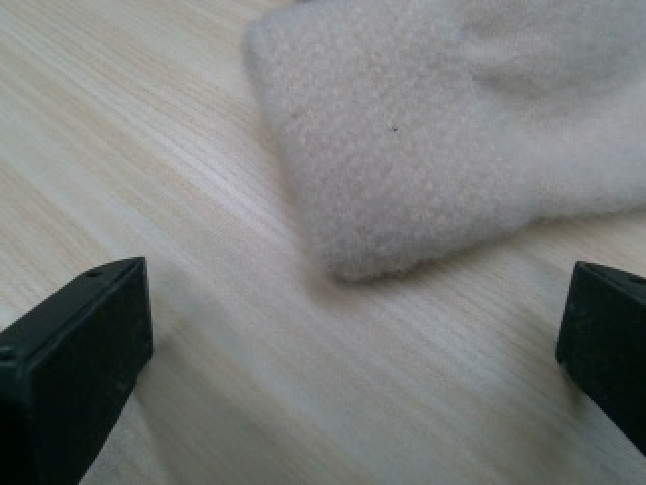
Operator: I'd like the distance from the camera to the spot at (124, 449). Give it in m.
Robot: 0.089 metres.
Operator: Next, the distance between the spot at (124, 449) and the spot at (279, 235). Give it in m.
Robot: 0.059 metres.
Operator: please estimate depth for the spot at (406, 106)
Give it in m.
Robot: 0.103 metres.
Operator: Between the spot at (640, 340) and the spot at (132, 152), which is at greater depth?
Robot: The spot at (132, 152).
Operator: How far into the scene is the spot at (279, 235), counting from the camera, in m?
Robot: 0.113 metres.
Operator: What's the distance to the spot at (39, 79) from the camera position, in m?
Robot: 0.136 metres.
Operator: How far does the spot at (338, 354) lie from the point of view of this shot, in m?
Robot: 0.099 metres.
